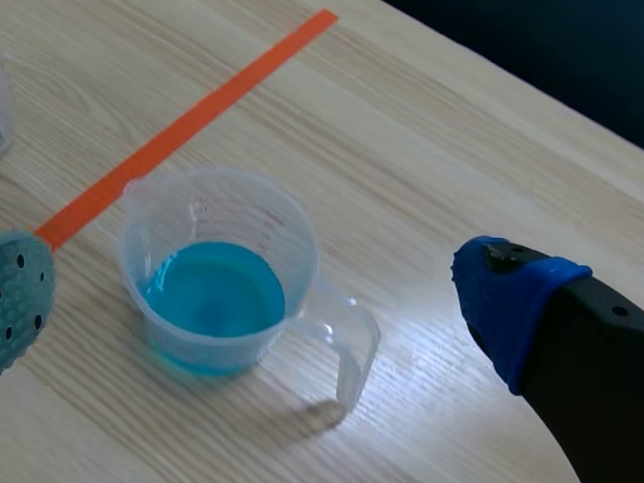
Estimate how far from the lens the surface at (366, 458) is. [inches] 11.1
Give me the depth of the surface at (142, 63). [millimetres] 399
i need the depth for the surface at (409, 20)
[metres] 0.520
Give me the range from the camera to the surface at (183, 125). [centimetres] 37.6
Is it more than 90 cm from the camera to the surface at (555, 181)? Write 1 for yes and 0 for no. 0
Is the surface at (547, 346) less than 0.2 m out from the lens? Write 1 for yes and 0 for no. 1
